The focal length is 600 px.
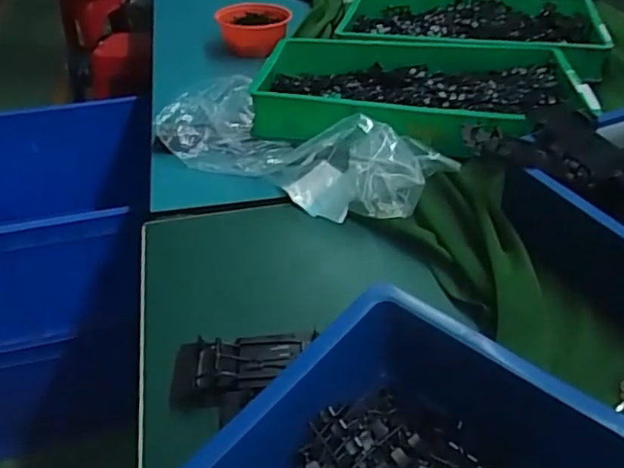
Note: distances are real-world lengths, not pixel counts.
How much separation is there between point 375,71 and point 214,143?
368 millimetres

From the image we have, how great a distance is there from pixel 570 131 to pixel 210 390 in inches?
21.78

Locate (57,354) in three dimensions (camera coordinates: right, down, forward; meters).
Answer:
(-0.530, 0.251, 1.244)

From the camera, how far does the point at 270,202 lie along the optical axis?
0.884 metres

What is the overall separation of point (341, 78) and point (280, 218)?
15.94 inches

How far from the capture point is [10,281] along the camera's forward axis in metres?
1.117

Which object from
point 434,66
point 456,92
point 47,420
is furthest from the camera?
point 47,420

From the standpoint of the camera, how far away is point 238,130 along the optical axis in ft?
3.218

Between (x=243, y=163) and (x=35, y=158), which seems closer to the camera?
(x=243, y=163)

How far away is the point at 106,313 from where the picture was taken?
120.6 centimetres

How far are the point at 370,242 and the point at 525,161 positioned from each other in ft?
0.744

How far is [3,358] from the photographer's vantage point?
48.00 inches

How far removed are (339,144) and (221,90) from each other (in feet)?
1.213

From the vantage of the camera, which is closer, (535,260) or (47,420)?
(535,260)

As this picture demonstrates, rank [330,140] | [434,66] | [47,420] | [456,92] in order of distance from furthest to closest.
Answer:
[47,420] > [434,66] > [456,92] > [330,140]

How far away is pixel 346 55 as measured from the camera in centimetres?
116.7

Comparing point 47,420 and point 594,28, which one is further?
point 47,420

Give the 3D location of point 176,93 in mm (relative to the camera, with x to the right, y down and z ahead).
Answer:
(-255, -264, 1123)

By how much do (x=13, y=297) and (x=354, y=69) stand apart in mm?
789

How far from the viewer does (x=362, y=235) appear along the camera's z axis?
0.830m

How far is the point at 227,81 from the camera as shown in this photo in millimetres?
1132

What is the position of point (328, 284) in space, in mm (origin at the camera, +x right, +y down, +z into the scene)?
(24, 73, 859)

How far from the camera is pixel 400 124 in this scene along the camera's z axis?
0.899 meters
